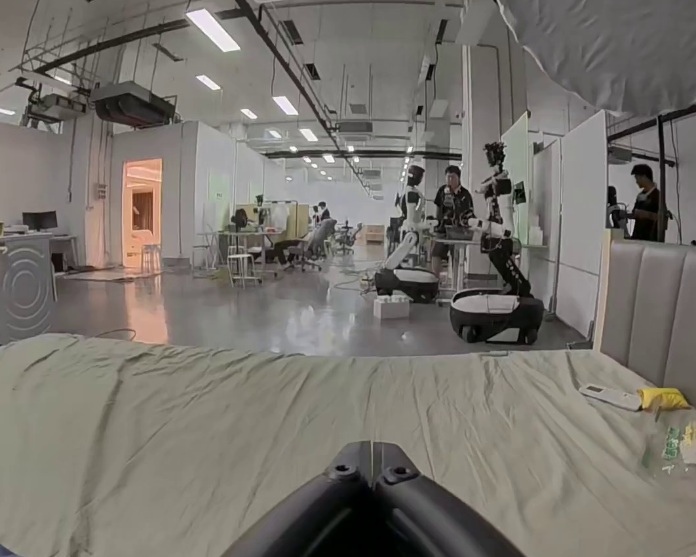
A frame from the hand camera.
Camera-to-surface at [621, 282] range? Tell me briefly.
The surface at [621, 282] sits about 0.86 metres away.
How much distance separates the camera from the surface at [198, 177]? Tell me briefly.
Roughly 6.79 metres from the viewpoint.
I'm trying to figure out if the surface at [80, 152] or the surface at [382, 272] is closer to the camera. Which? Tell me briefly.
That's the surface at [382, 272].
Tell me which of the surface at [418, 272] and the surface at [611, 66] is more distant from the lens. Tell me briefly.
It's the surface at [418, 272].
How far away from the viewer does the surface at [637, 58] sit? Tell me briefly.
Estimated at 0.75 metres.
how far between the surface at [611, 66] and the surface at [382, 272]
Tell me briefly.
Somewhere around 3.43 metres.
